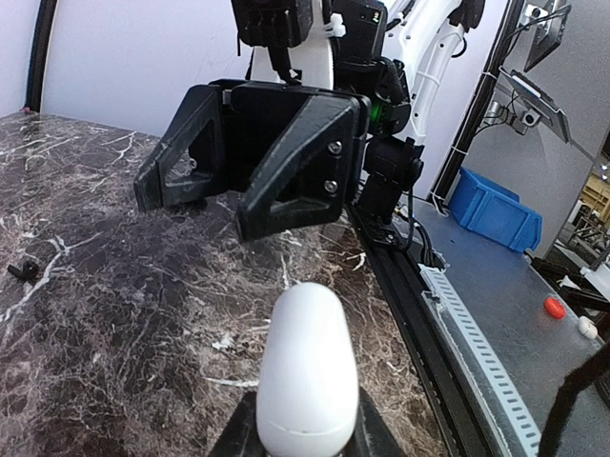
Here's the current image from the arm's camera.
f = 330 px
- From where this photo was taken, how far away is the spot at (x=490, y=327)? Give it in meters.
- 0.356m
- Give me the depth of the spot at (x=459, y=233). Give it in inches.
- 25.6in
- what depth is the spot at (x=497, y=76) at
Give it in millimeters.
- 607mm
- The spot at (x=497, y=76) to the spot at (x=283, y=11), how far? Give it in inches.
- 28.2in
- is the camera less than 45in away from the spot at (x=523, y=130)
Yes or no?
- Yes
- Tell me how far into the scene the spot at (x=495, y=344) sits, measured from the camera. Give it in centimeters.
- 32.6cm
